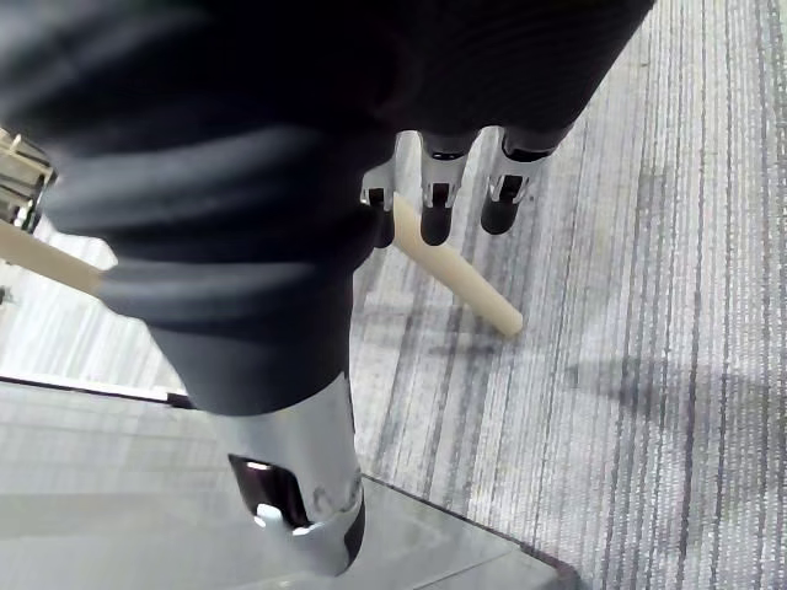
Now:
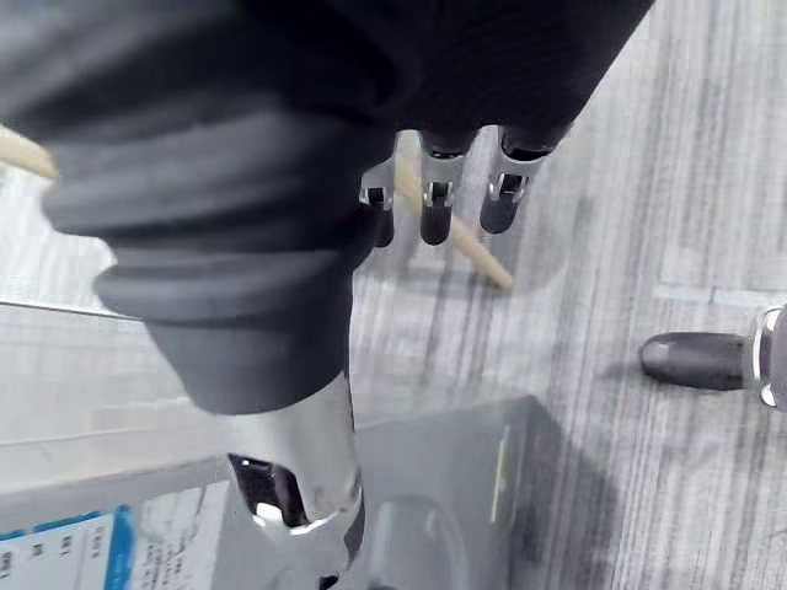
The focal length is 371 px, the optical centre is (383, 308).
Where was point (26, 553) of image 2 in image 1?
out of view
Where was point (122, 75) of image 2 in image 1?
on the gripper
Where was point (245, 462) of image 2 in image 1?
on the gripper
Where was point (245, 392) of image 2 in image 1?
on the gripper
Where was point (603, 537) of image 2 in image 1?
out of view
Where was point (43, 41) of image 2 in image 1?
on the gripper
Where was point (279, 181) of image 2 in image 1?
on the gripper
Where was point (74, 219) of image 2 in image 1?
on the gripper
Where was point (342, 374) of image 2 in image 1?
on the gripper
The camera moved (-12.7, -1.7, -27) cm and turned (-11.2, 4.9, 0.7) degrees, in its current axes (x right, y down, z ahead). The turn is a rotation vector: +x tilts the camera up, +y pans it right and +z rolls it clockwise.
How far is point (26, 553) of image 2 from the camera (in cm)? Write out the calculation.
Same point in image 1: out of view, so can't triangulate
Depth ≈ 8.4 cm
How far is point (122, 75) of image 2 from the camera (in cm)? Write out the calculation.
Same point in image 1: it moves with the camera, so can't triangulate
Depth ≈ 3.7 cm
